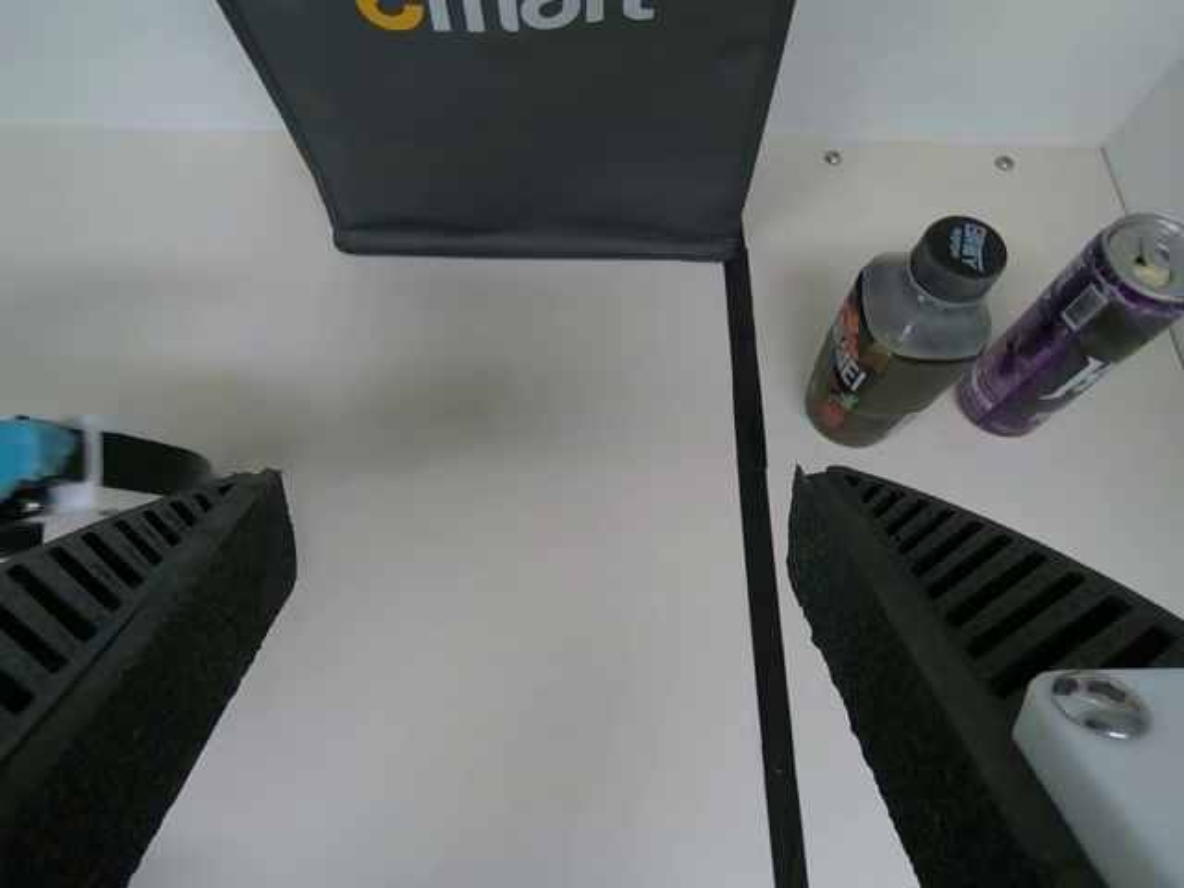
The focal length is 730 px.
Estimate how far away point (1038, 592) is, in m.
0.079
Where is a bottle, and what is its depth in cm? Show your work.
Location: (911, 328)
Endpoints: (848, 299), (970, 365)
Apparent span = √((970 − 848)² + (365 − 299)²) = 139 px
Real span ≈ 7.2 cm
Distance from the camera = focal length × real span / apparent span = 730 × 7.2 / 139 = 37.8 cm
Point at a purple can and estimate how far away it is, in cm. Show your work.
Location: (1116, 296)
Endpoints: (1049, 289), (1111, 367)
Apparent span = √((1111 − 1049)² + (367 − 289)²) = 100 px
Real span ≈ 5.4 cm
Distance from the camera = focal length × real span / apparent span = 730 × 5.4 / 100 = 39.4 cm
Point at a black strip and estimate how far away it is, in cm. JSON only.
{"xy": [787, 842], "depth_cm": 38.3}
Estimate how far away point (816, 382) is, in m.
0.464
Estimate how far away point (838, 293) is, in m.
0.538
